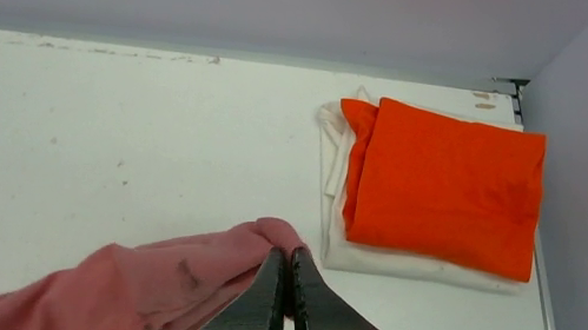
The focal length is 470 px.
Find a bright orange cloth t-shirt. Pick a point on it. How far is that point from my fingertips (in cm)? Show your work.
Where the fingertips would meet: pixel (290, 247), depth ≈ 14.9 cm
Bright orange cloth t-shirt: pixel (446, 189), depth ≈ 56.5 cm
Ahead = object depth - fingertip depth = 56.5 - 14.9 = 41.6 cm
Right of the fingertips ≈ 18.6 cm
Down from the fingertips ≈ -2.0 cm
Total distance = sqrt(ahead^2 + right^2 + down^2) = sqrt(41.6^2 + 18.6^2 + (-2.0)^2) = 45.6 cm
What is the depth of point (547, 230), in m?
0.65
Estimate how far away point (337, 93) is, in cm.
66.2
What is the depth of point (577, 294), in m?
0.58
